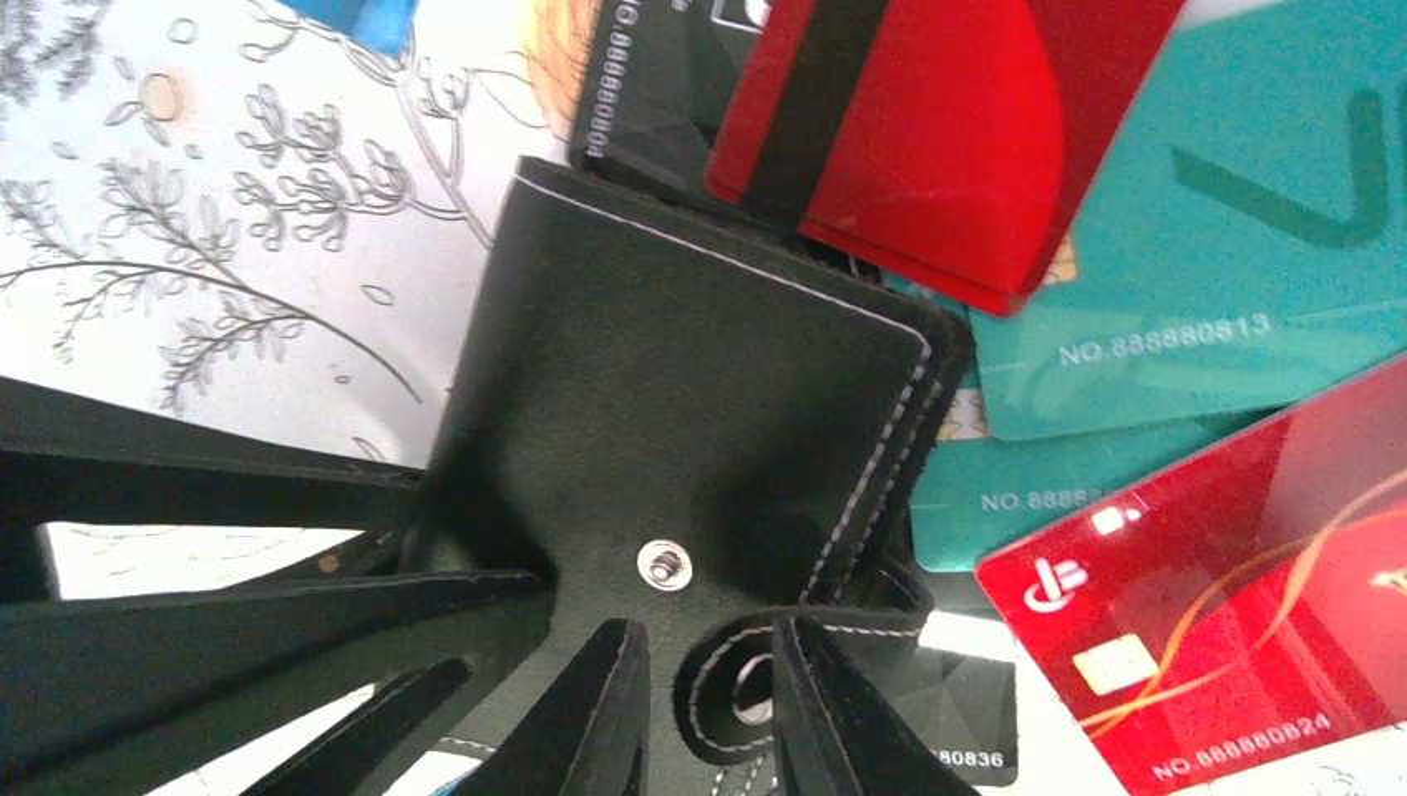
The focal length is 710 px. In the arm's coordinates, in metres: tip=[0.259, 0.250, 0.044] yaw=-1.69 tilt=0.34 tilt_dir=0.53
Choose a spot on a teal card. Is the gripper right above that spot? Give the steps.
Teal card: at (1233, 302)
Where the gripper would land: (724, 650)
Error right in the image ≈ 0.069 m
Error up in the image ≈ 0.047 m
Image right, in the arm's axes = (cos(yaw), sin(yaw)) = (cos(-1.69), sin(-1.69)) = (-0.119, -0.993)
Image up, in the arm's axes = (-sin(yaw), cos(yaw)) = (0.993, -0.119)
Move = error right · image right + error up · image up = 0.069 · (-0.119, -0.993) + 0.047 · (0.993, -0.119) = (0.038, -0.074) m
New position = tip + move = (0.259, 0.250) + (0.038, -0.074) = (0.297, 0.176) m
Distance to move = √(0.038² + (-0.074)²) = 0.083 m
Lined up (within 0.02 m)? 0.083 ≥ 0.02, so no
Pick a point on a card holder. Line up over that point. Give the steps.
Card holder: at (701, 397)
Where the gripper would land: (724, 650)
Error right in the image ≈ -0.006 m
Error up in the image ≈ 0.034 m
Image right, in the arm's axes = (cos(yaw), sin(yaw)) = (cos(-1.69), sin(-1.69)) = (-0.119, -0.993)
Image up, in the arm's axes = (-sin(yaw), cos(yaw)) = (0.993, -0.119)
Move = error right · image right + error up · image up = -0.006 · (-0.119, -0.993) + 0.034 · (0.993, -0.119) = (0.034, 0.002) m
New position = tip + move = (0.259, 0.250) + (0.034, 0.002) = (0.293, 0.252) m
Distance to move = √(0.034² + 0.002²) = 0.034 m
Lined up already (within 0.02 m)? 0.034 ≥ 0.02, so no
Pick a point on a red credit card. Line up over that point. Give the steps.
Red credit card: at (1198, 604)
Where the gripper would land: (724, 650)
Error right in the image ≈ 0.070 m
Error up in the image ≈ -0.002 m
Image right, in the arm's axes = (cos(yaw), sin(yaw)) = (cos(-1.69), sin(-1.69)) = (-0.119, -0.993)
Image up, in the arm's axes = (-sin(yaw), cos(yaw)) = (0.993, -0.119)
Move = error right · image right + error up · image up = 0.070 · (-0.119, -0.993) + (-0.002) · (0.993, -0.119) = (-0.010, -0.069) m
New position = tip + move = (0.259, 0.250) + (-0.010, -0.069) = (0.249, 0.181) m
Distance to move = √((-0.010)² + (-0.069)²) = 0.070 m
Lined up already (within 0.02 m)? 0.070 ≥ 0.02, so no
